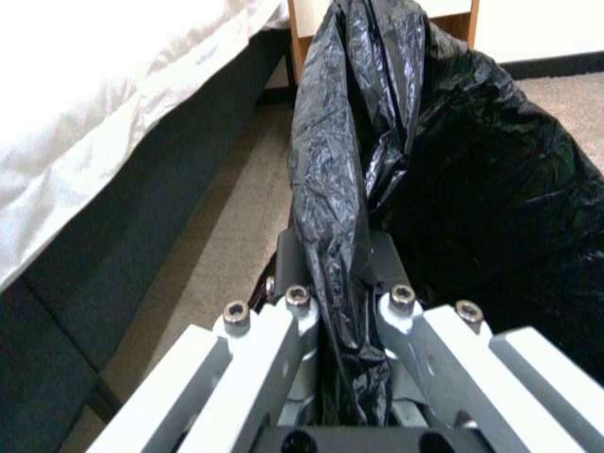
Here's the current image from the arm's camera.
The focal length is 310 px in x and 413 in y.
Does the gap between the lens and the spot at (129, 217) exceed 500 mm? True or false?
False.
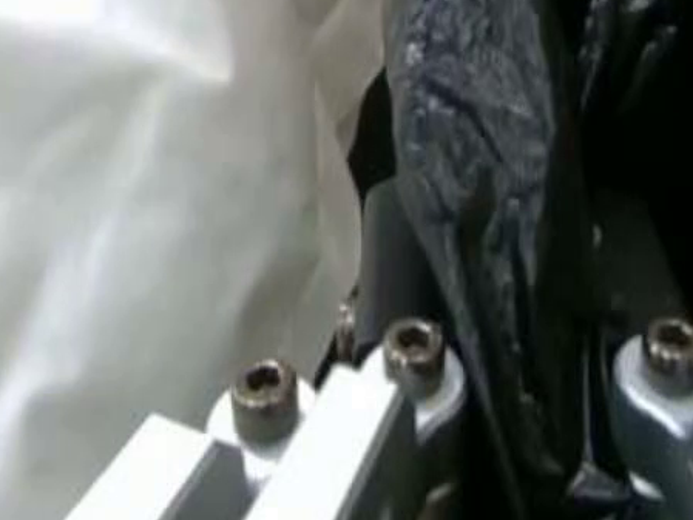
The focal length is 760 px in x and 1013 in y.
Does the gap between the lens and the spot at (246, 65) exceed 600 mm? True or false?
False.
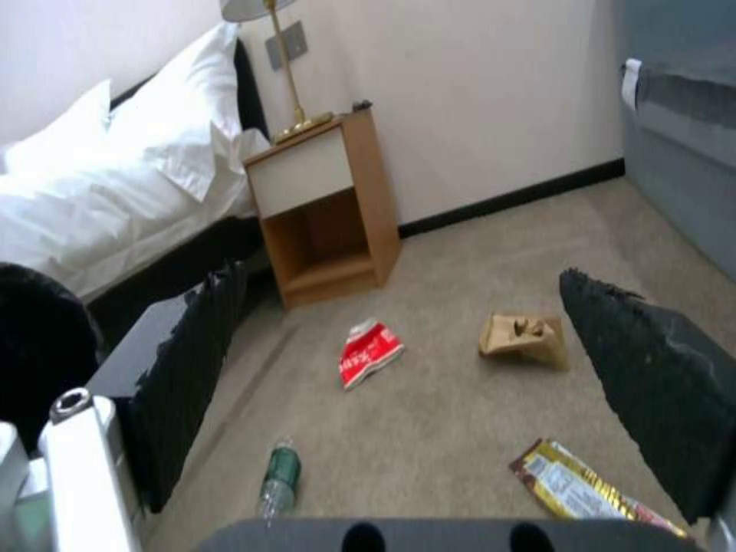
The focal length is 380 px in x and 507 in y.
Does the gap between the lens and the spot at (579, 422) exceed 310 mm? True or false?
True.
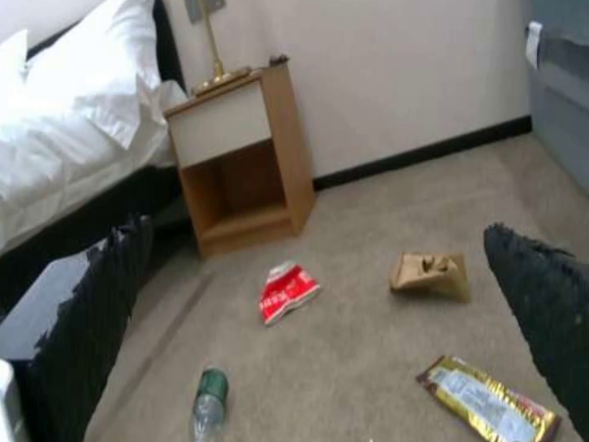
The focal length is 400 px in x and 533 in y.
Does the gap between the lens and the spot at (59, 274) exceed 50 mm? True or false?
True.
